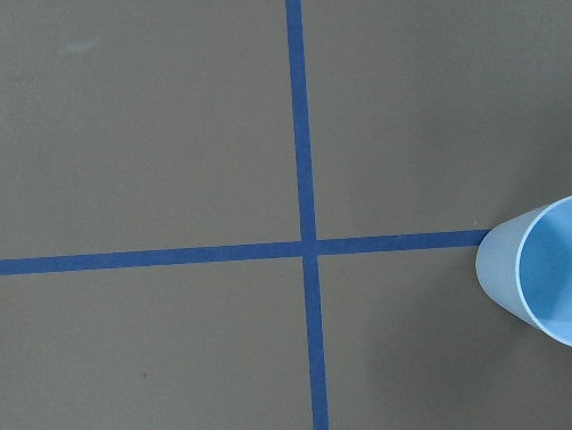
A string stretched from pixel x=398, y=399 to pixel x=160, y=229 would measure 18.8 cm.
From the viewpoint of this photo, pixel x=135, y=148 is 34.2 cm away.
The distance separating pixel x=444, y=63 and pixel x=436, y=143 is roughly 5.3 cm.
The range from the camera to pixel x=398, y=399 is 33.8 cm.
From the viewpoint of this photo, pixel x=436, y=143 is 34.5 cm away.
